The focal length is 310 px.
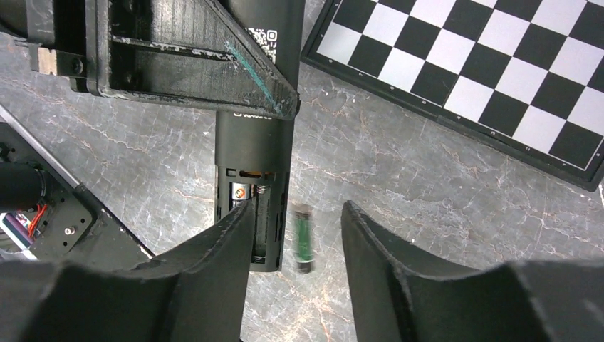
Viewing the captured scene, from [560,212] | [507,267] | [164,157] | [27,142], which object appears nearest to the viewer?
[507,267]

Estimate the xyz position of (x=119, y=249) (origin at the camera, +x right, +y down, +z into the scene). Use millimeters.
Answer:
(-231, 99, 390)

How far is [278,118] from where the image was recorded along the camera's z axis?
149mm

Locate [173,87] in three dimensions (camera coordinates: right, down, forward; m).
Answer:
(-0.057, -0.038, 0.138)

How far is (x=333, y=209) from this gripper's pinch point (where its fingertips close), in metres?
0.203

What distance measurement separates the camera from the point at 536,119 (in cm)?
29.4

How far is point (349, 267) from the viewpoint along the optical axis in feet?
0.408

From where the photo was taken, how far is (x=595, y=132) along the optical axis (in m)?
0.286

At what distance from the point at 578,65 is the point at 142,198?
489 mm

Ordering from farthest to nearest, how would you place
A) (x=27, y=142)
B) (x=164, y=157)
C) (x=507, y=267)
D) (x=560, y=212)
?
(x=27, y=142) → (x=164, y=157) → (x=560, y=212) → (x=507, y=267)

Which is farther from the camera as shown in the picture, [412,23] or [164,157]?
[164,157]

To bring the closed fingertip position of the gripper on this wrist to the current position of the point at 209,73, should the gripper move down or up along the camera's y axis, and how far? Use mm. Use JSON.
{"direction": "up", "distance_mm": 61}

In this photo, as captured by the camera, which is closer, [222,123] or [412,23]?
[222,123]

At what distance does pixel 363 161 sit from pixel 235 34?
0.235 metres

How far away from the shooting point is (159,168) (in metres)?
0.382

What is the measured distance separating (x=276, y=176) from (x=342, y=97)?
0.213 m

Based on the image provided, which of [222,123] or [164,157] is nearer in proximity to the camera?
[222,123]

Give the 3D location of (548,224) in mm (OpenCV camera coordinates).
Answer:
(253, 54, 311)

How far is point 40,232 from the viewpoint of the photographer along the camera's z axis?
40.1cm

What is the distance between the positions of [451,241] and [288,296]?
0.191 metres

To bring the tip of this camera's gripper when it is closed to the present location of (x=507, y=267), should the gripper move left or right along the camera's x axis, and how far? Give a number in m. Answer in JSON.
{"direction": "right", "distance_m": 0.025}

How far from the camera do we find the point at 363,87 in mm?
321

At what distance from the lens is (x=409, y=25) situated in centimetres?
31.3

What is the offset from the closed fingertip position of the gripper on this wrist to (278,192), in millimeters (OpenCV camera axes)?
(-10, -6, 13)

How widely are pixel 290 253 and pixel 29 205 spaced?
335 mm

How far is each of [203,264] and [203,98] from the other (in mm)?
88

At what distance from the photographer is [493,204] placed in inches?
12.58
